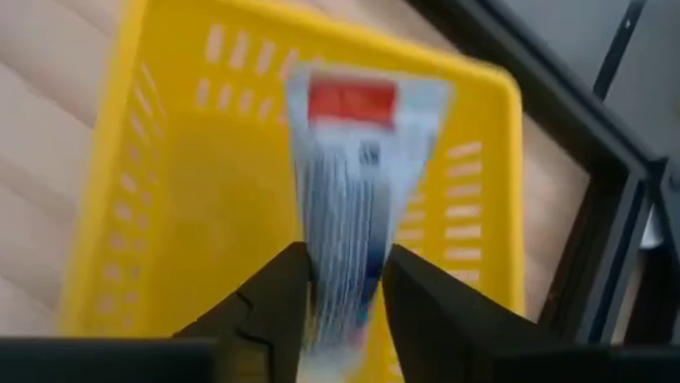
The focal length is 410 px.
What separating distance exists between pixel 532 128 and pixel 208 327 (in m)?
0.196

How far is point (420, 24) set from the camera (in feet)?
0.631

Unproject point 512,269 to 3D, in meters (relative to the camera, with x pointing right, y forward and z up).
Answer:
(0.050, 0.121, -0.022)

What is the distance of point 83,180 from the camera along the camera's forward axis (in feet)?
0.412

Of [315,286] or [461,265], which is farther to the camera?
[461,265]

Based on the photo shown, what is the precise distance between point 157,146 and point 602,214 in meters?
0.206

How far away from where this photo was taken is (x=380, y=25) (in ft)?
0.600

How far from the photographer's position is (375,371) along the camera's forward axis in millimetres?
151

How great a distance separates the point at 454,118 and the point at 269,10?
0.232 ft

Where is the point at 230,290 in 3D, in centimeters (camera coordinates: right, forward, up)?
(-3.8, 13.7, -3.4)

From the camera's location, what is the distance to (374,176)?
9.1 centimetres

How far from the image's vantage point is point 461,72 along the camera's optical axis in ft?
0.401

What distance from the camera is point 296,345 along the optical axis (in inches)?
3.34

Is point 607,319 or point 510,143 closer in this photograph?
point 510,143

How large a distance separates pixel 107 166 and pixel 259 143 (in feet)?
0.236

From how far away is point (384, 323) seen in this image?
0.502ft

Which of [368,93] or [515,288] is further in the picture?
[515,288]
